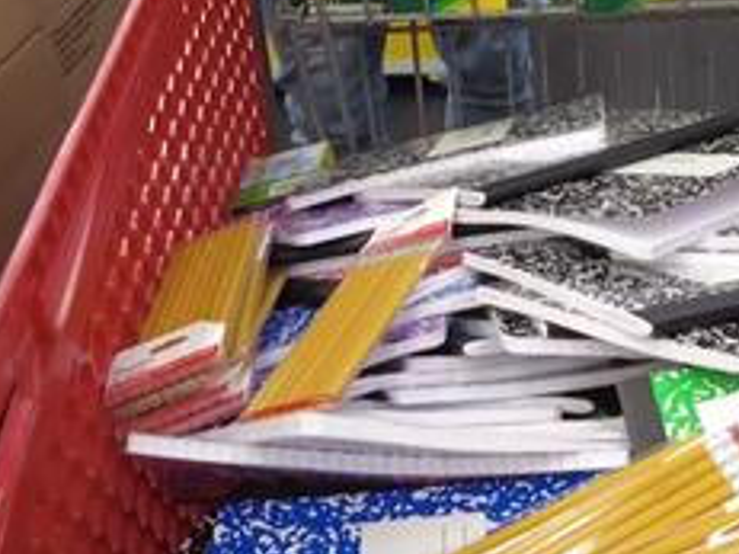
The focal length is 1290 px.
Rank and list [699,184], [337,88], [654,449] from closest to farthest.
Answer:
[654,449], [699,184], [337,88]

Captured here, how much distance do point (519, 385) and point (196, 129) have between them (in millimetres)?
435

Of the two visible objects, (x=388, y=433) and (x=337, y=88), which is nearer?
(x=388, y=433)

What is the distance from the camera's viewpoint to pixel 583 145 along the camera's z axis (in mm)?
1263

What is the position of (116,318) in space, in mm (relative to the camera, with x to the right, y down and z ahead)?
(-189, 31, 1043)

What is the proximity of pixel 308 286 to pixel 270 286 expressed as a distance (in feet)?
0.11

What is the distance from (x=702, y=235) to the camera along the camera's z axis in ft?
3.56

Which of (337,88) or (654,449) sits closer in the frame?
(654,449)

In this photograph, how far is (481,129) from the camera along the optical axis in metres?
1.35

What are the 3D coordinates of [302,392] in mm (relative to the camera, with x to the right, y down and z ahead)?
(-46, 84, 976)

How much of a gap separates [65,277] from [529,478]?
14.5 inches

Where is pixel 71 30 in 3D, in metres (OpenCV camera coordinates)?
(-0.35, -0.29, 1.61)

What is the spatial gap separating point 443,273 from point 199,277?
0.20m

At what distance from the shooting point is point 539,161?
124cm

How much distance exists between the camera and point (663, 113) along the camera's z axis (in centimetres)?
133

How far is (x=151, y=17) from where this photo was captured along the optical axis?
1.13 metres

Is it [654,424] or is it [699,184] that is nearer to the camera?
[654,424]

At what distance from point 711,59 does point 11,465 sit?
3.77 feet

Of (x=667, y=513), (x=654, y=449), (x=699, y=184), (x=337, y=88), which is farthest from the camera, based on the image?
(x=337, y=88)

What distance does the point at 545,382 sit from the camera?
1042 mm

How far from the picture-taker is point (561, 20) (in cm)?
133

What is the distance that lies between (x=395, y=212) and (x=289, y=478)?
281mm

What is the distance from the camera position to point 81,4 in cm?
162
